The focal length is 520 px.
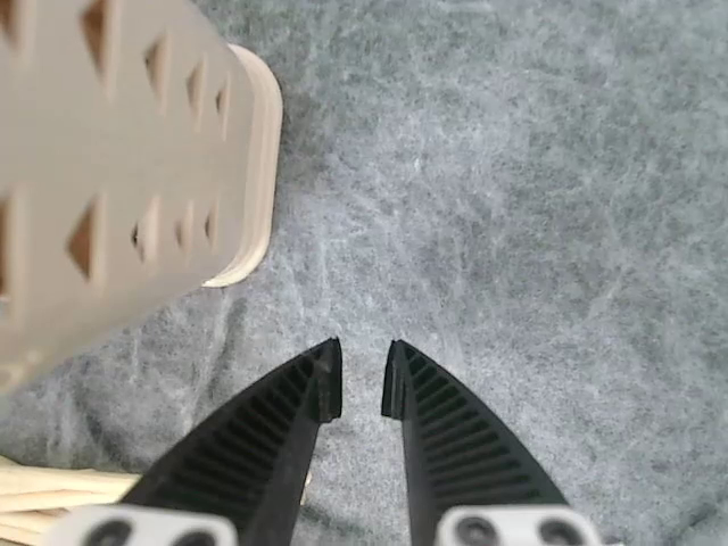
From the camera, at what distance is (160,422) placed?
7.08 inches

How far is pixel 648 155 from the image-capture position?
15.7cm

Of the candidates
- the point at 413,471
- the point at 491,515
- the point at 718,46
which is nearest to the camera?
the point at 491,515

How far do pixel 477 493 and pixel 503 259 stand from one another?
0.309ft

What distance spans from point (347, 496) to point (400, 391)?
8.4 cm

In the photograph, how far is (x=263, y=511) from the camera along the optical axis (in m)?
0.081

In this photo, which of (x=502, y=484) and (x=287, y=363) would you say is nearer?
(x=502, y=484)

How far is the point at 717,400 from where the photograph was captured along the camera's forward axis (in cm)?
16.6

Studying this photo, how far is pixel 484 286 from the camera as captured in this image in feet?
0.544

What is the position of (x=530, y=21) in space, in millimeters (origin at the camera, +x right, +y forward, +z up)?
(51, 154, 73)

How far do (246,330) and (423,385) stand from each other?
0.079 meters

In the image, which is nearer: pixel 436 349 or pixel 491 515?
pixel 491 515

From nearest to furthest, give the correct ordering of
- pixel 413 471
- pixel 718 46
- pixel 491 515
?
pixel 491 515 < pixel 413 471 < pixel 718 46

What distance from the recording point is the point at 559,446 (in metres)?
0.172

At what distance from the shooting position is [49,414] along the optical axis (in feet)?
0.598

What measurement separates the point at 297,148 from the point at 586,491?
14.8 centimetres

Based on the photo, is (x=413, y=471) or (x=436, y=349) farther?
(x=436, y=349)

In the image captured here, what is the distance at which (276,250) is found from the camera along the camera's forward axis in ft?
0.553

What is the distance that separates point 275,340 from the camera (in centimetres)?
17.3

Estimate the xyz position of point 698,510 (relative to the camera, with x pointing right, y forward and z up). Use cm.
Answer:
(11.4, 17.1, -8.1)

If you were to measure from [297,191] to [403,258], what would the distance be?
40 mm

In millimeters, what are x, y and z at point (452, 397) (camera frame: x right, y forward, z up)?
(20, 108, -27)

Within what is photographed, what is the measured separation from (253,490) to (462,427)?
40 mm
